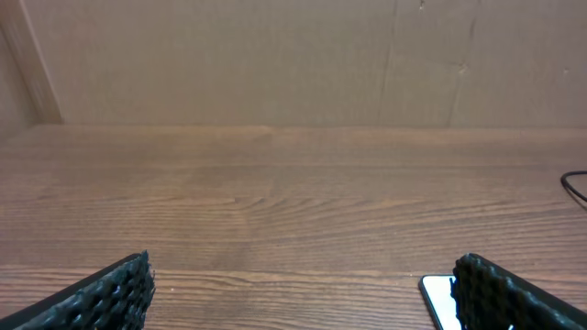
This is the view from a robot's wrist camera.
The spot at pixel <569, 284> vs the spot at pixel <430, 58>, which is nearer the lens?
=> Going with the spot at pixel <569, 284>.
The spot at pixel <570, 312> vs the spot at pixel <337, 280>, which is nearer the lens?
=> Going with the spot at pixel <570, 312>.
The spot at pixel <409, 245> vs the spot at pixel <250, 42>, which is nearer the lens?
=> Going with the spot at pixel <409, 245>.
How much distance lies between the spot at pixel <337, 280> and the spot at pixel <320, 118>, point to point, in cm?
=> Best guess: 38.9 cm.
How far is the spot at pixel <320, 118> from me, looking through this camera, in cm?
=> It's roughly 61.8 cm from the lens.
